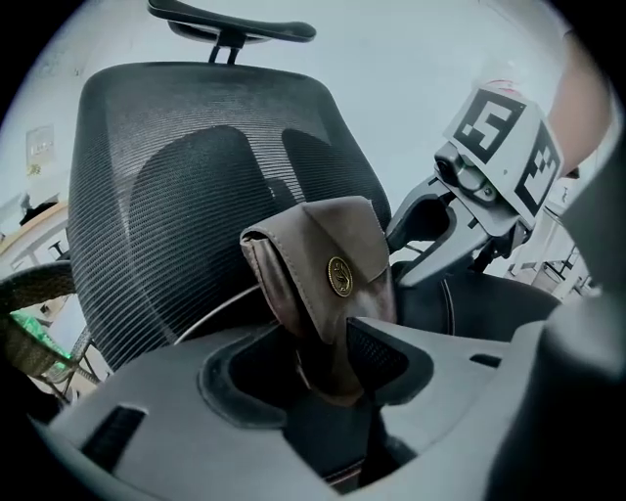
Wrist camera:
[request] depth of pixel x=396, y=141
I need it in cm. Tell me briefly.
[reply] Seen from the camera, pixel x=396, y=141 lies at a depth of 47.7 centimetres.
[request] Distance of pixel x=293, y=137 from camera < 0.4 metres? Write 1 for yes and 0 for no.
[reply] 1
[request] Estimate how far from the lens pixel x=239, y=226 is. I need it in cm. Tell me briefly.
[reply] Pixel x=239, y=226 appears at a camera distance of 11.8 centimetres.
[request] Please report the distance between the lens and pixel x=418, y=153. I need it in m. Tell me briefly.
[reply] The range from the camera to pixel x=418, y=153 is 0.469 metres.
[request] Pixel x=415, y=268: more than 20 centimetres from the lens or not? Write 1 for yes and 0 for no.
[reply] 0
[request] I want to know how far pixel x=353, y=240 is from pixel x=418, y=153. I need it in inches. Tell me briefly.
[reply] The distance from pixel x=353, y=240 to pixel x=418, y=153 is 25.2 inches.
